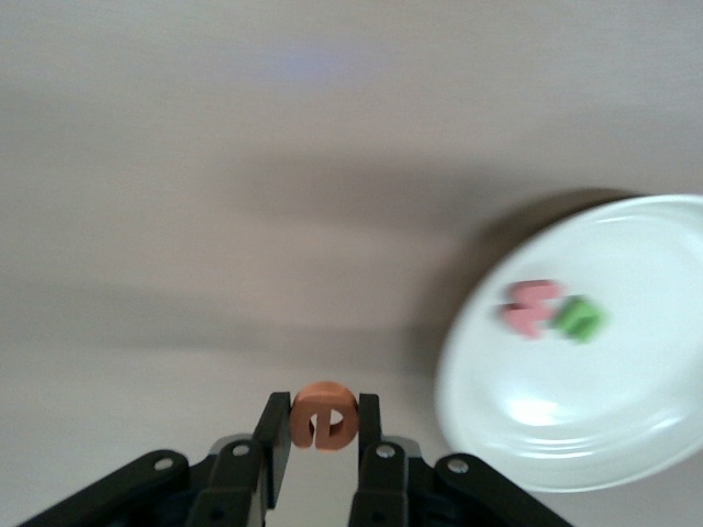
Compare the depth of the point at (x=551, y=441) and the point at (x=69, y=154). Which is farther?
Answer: point at (x=551, y=441)
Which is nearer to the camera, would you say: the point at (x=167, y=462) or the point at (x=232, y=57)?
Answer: point at (x=167, y=462)
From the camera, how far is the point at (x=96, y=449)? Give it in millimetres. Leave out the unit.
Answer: 257
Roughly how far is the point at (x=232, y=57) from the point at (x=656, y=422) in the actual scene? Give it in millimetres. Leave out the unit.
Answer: 331
